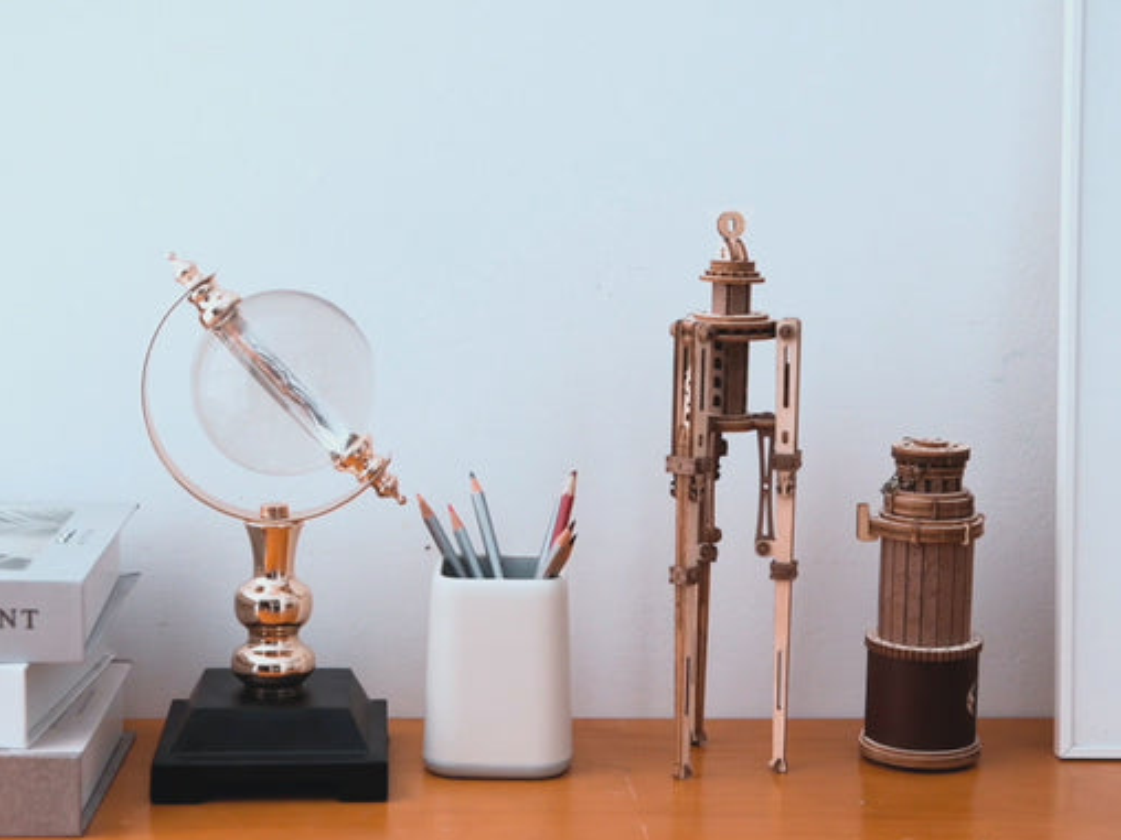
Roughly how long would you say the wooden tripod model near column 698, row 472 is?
~0.26 m
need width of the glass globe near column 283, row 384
~0.08 m
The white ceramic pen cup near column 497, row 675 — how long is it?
~0.10 m
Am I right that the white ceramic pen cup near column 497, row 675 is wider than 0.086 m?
no
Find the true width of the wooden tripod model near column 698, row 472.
~0.06 m
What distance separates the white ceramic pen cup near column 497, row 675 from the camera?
~1.39 m
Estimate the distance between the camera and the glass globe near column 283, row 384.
~1.37 m
